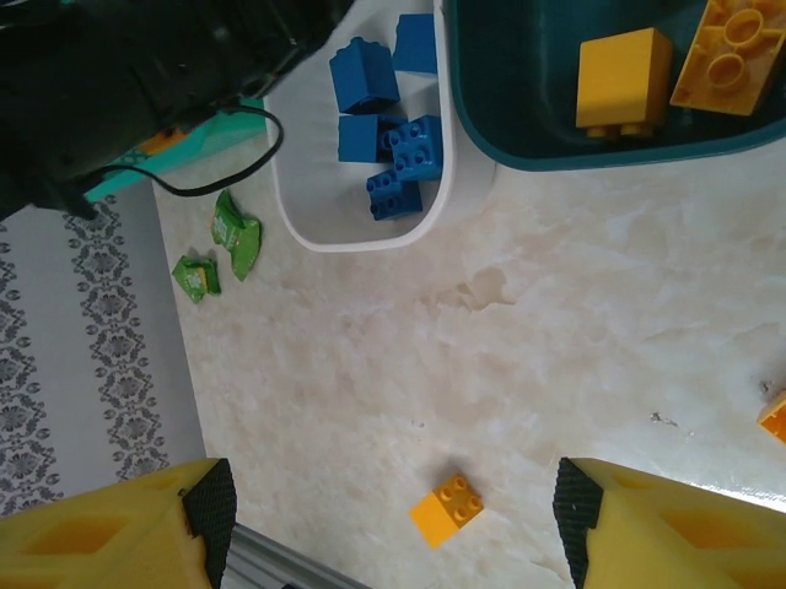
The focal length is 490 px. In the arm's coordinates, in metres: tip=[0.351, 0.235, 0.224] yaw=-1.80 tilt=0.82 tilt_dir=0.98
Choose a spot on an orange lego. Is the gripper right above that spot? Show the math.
Orange lego: at (448, 508)
Going straight down, the gripper lands at: (690, 311)
Gap right in the picture ≈ -0.128 m
Gap up in the picture ≈ -0.157 m
Picture right, in the arm's axes = (cos(yaw), sin(yaw)) = (cos(-1.80), sin(-1.80)) = (-0.227, -0.974)
Picture up, in the arm's axes = (-sin(yaw), cos(yaw)) = (0.974, -0.227)
Move = gap right * picture right + gap up * picture up = -0.128 * (-0.227, -0.974) + (-0.157) * (0.974, -0.227) = (-0.124, 0.160) m
Goal = tip + move = (0.351, 0.235) + (-0.124, 0.160) = (0.227, 0.395) m
Length of the move = sqrt((-0.124)^2 + 0.160^2) = 0.202 m
Lined up (within 0.02 m)? 0.202 >= 0.02, so no
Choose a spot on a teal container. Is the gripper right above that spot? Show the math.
Teal container: at (513, 48)
Going straight down, the gripper lands at: (690, 311)
Gap right in the picture ≈ -0.091 m
Gap up in the picture ≈ 0.137 m
Picture right, in the arm's axes = (cos(yaw), sin(yaw)) = (cos(-1.80), sin(-1.80)) = (-0.227, -0.974)
Picture up, in the arm's axes = (-sin(yaw), cos(yaw)) = (0.974, -0.227)
Move = gap right * picture right + gap up * picture up = -0.091 * (-0.227, -0.974) + 0.137 * (0.974, -0.227) = (0.154, 0.058) m
Goal = tip + move = (0.351, 0.235) + (0.154, 0.058) = (0.505, 0.293) m
Length of the move = sqrt(0.154^2 + 0.058^2) = 0.165 m
Lined up (within 0.02 m)? 0.165 >= 0.02, so no
